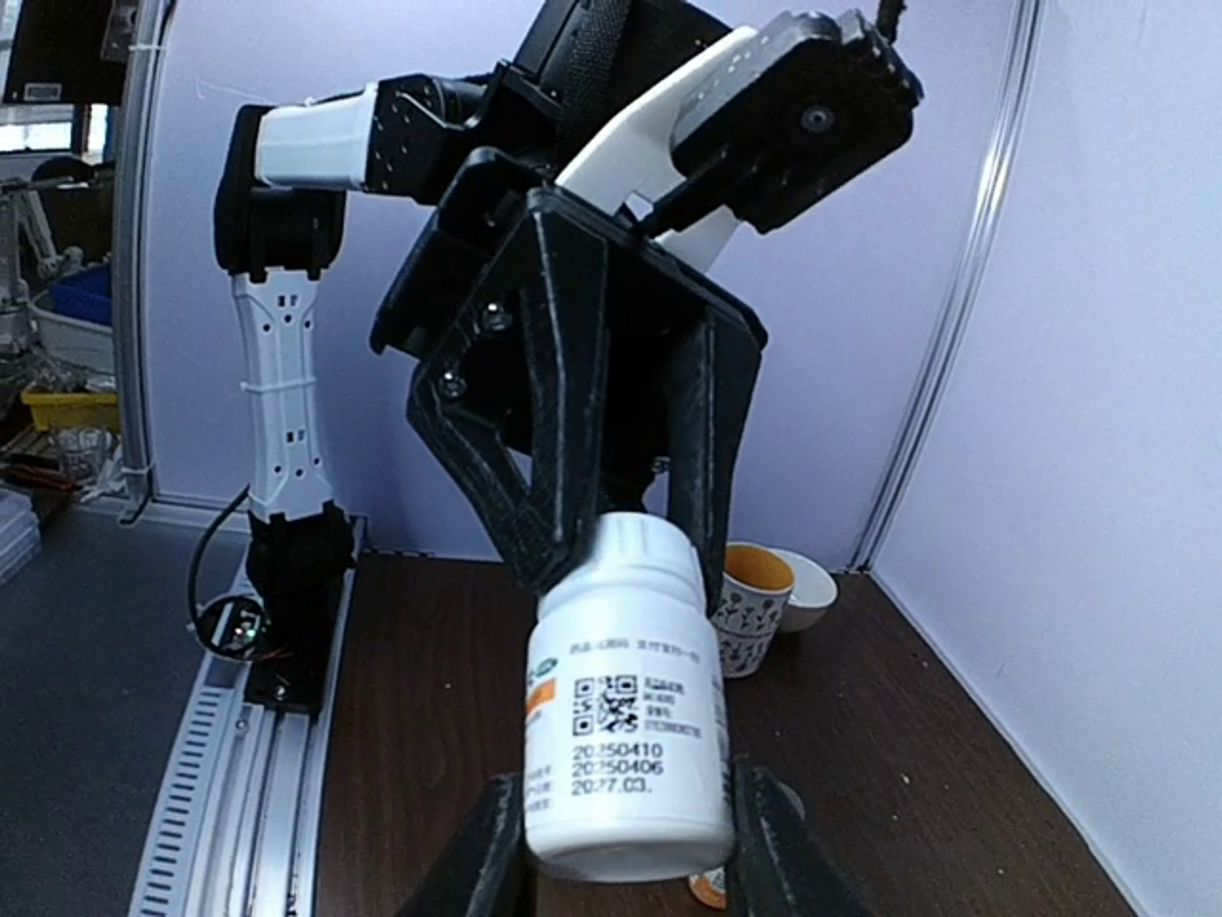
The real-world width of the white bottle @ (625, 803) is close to 29 mm.
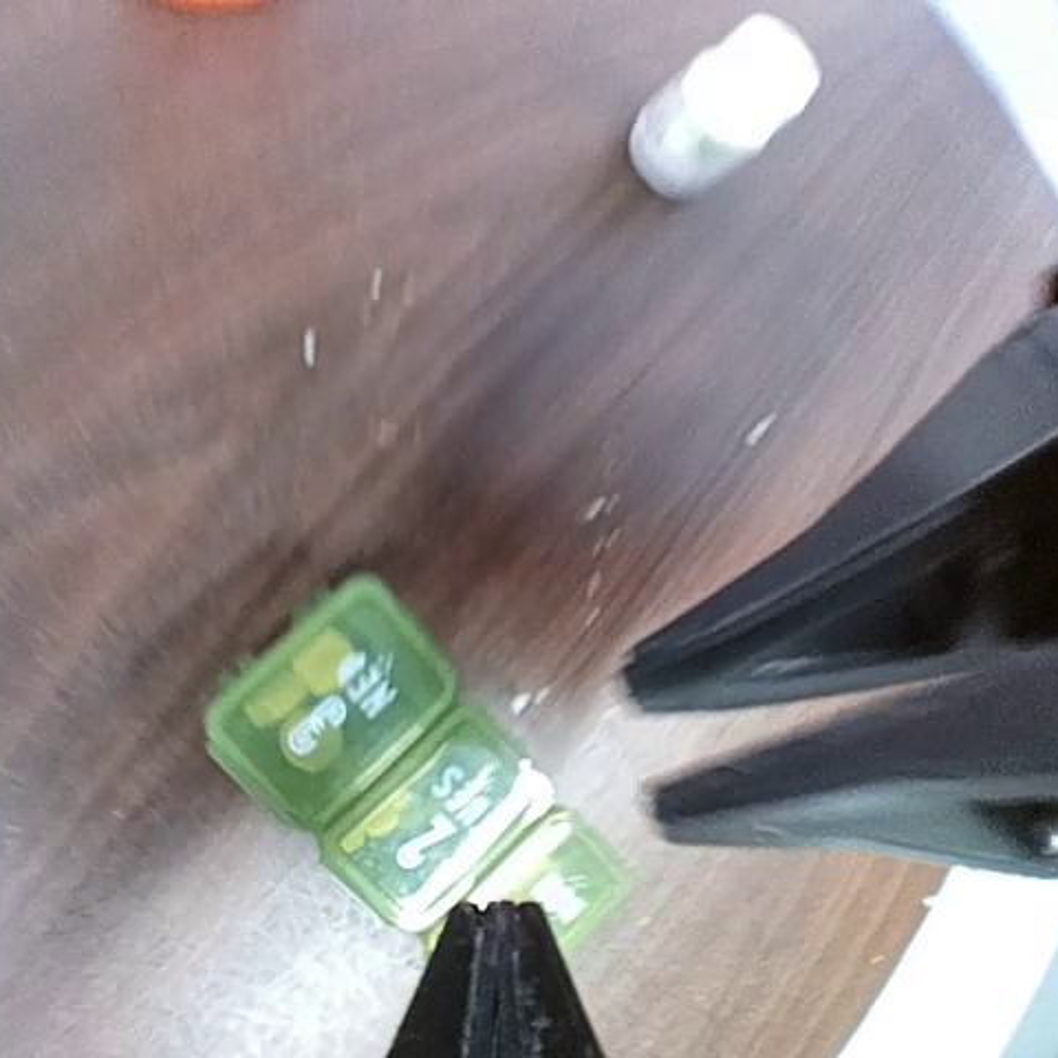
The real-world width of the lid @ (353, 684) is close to 29 mm.
